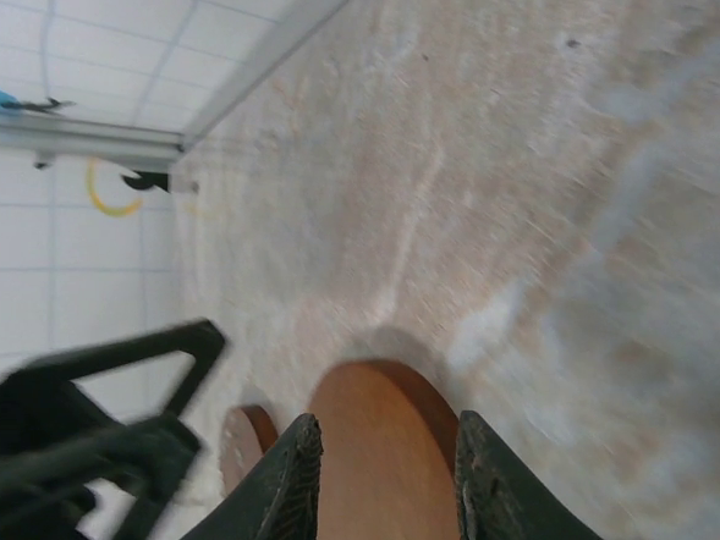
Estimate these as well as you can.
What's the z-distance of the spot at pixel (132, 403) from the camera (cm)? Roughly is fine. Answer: approximately 59 centimeters
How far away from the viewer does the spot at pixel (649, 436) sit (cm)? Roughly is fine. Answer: approximately 9 centimeters
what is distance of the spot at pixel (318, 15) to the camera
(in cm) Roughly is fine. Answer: approximately 24 centimeters
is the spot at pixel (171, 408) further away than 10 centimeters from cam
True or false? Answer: true
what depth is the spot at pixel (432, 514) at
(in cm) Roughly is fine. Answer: approximately 13 centimeters
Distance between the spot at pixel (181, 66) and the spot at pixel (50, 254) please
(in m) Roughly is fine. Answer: approximately 0.30 meters
